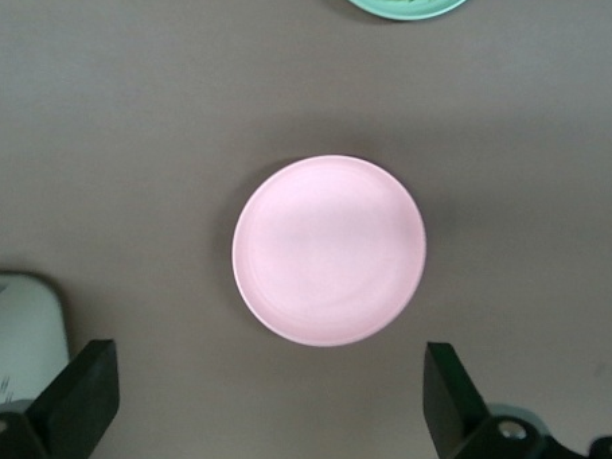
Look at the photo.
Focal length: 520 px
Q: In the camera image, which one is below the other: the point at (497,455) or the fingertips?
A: the point at (497,455)
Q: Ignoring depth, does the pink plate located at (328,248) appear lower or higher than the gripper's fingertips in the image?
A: higher
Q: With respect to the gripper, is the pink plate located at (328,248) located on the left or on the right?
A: right
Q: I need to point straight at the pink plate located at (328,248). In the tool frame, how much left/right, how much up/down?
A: right by 0.037m and down by 0.048m
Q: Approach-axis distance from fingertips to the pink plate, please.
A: 0.388m
